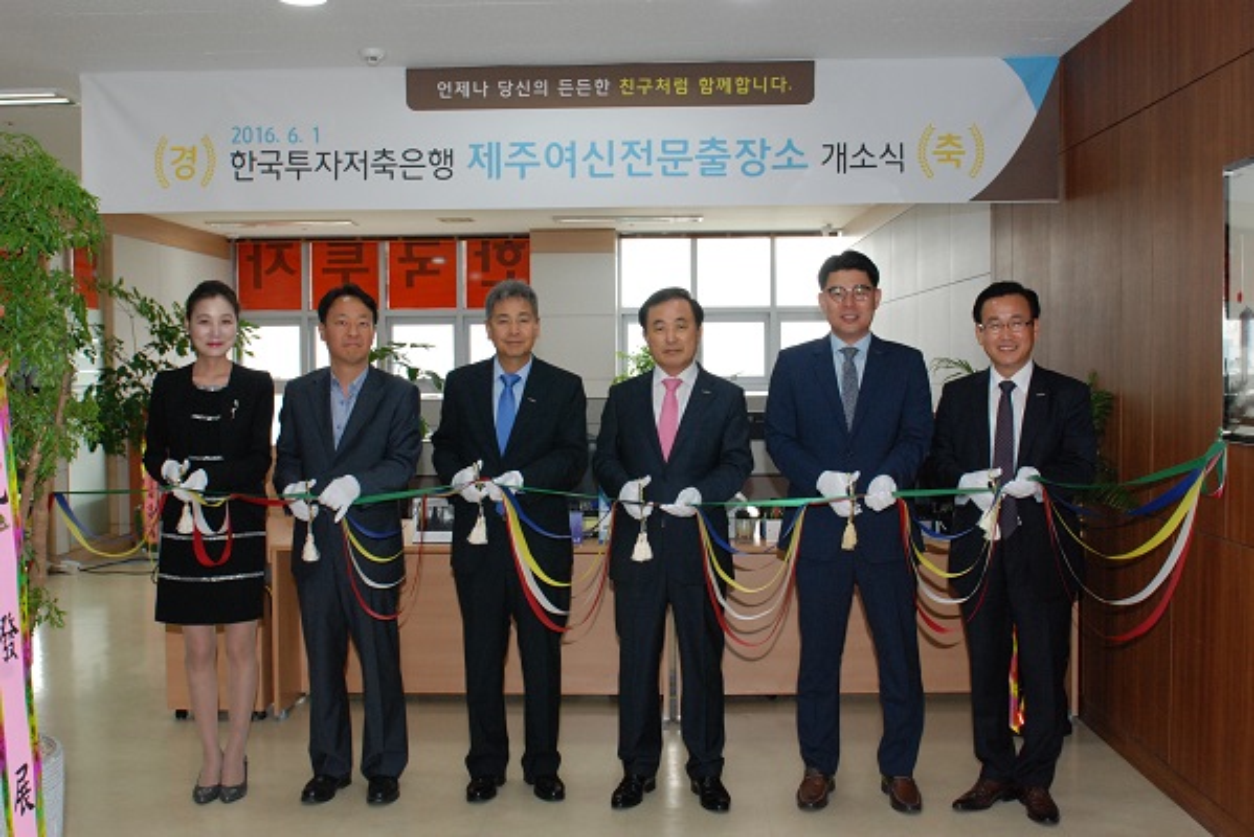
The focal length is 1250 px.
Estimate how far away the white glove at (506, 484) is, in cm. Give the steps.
Opposite edges: (487, 496), (522, 476)
True size ≈ 12.9 cm
Size in pixels = √((522 − 487)² + (496 − 476)²) = 40 px
Depth = focal length × true size ÷ size in pixels = 1250 × 12.9 ÷ 40 = 403.1 cm
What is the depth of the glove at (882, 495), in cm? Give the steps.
Opposite edges: (880, 474), (880, 512)
True size ≈ 11.3 cm
Size in pixels = 512 − 474 = 38 px
Depth = focal length × true size ÷ size in pixels = 1250 × 11.3 ÷ 38 = 371.7 cm
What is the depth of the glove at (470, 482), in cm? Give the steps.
Opposite edges: (477, 460), (477, 503)
True size ≈ 13.3 cm
Size in pixels = 503 − 460 = 43 px
Depth = focal length × true size ÷ size in pixels = 1250 × 13.3 ÷ 43 = 386.6 cm
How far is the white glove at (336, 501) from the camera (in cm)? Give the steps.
Opposite edges: (355, 477), (326, 508)
True size ≈ 13.5 cm
Size in pixels = √((355 − 326)² + (508 − 477)²) = 42 px
Depth = focal length × true size ÷ size in pixels = 1250 × 13.5 ÷ 42 = 401.8 cm
